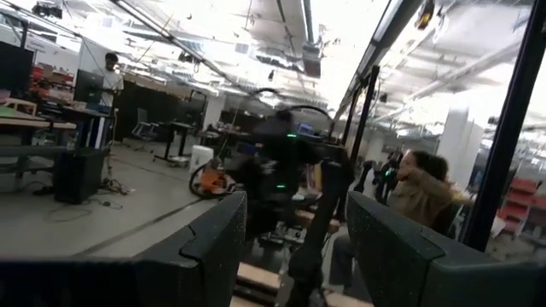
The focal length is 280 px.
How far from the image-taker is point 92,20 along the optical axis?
16.802 ft

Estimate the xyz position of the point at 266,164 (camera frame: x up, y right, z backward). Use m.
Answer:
(-0.014, -0.013, -0.461)

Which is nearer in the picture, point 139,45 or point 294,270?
point 294,270

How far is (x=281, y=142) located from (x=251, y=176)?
0.07 meters

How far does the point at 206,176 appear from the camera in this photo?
4.86 metres

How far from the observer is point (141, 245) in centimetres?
265.9

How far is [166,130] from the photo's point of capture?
232.77 inches

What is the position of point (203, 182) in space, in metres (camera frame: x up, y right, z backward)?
(-0.467, -1.234, -4.788)

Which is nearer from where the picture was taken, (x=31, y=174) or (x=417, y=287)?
(x=417, y=287)

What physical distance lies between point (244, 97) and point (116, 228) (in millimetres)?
3726

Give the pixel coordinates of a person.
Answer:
[419,192]

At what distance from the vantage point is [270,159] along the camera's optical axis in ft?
1.53

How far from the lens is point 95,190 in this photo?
3.57 metres

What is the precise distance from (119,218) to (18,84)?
2009 mm

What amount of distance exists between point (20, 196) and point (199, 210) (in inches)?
78.97

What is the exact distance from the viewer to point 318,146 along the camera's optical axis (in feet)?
1.81

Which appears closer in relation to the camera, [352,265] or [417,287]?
[417,287]

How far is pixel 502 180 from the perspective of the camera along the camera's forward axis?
63.0 centimetres
